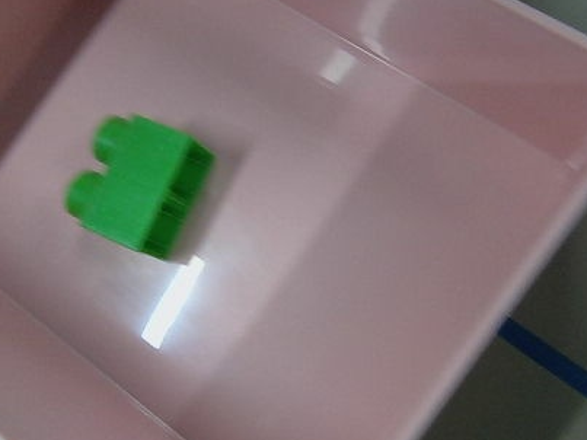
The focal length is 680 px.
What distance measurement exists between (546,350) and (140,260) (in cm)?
21.5

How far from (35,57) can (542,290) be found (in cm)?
31.6

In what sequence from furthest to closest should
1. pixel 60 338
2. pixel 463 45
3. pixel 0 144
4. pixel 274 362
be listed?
1. pixel 0 144
2. pixel 60 338
3. pixel 274 362
4. pixel 463 45

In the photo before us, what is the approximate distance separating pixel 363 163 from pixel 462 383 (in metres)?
0.12

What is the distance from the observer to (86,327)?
1.222 ft

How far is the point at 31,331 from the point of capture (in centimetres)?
36.3

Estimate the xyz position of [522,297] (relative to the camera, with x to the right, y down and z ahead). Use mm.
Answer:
(109, 37, 317)

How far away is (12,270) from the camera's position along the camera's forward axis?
39.2 cm

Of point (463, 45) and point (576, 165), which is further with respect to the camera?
point (576, 165)

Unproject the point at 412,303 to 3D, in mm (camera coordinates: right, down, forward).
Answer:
(59, 41, 329)

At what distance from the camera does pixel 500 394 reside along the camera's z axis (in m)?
0.31

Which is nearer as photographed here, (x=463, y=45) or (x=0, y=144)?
(x=463, y=45)

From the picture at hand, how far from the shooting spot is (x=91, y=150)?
0.39m

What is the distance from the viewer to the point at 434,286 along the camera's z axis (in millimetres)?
328

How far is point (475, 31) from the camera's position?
271 millimetres

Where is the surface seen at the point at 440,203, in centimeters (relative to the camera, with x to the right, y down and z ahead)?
(7.3, -0.8, 33.6)

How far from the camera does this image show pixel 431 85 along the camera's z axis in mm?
346

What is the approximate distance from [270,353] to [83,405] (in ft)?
0.30

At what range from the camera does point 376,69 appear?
14.13 inches

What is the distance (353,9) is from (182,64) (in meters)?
0.11

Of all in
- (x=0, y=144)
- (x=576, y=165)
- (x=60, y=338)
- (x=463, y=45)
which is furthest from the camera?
(x=0, y=144)

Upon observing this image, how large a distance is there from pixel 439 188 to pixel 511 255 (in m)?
0.05

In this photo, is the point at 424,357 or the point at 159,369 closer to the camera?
the point at 424,357
